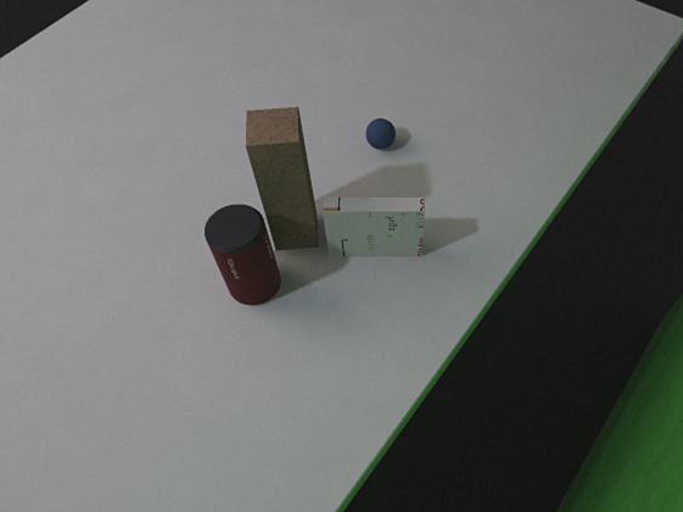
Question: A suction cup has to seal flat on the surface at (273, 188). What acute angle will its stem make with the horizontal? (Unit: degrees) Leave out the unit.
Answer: 0

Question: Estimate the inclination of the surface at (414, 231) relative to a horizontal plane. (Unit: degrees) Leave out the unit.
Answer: 90

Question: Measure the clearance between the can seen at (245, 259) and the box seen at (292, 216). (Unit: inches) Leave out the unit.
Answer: 0.8

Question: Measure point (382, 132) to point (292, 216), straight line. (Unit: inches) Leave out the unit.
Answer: 8.0

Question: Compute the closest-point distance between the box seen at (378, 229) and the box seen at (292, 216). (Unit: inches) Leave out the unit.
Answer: 0.6

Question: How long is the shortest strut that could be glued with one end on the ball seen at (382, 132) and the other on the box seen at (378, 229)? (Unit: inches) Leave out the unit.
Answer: 6.0

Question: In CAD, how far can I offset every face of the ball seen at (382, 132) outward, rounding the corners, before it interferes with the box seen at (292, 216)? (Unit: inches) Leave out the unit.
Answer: 5.2

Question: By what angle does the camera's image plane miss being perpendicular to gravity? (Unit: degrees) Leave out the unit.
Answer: 34

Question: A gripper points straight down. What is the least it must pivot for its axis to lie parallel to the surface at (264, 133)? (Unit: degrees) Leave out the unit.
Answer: 90

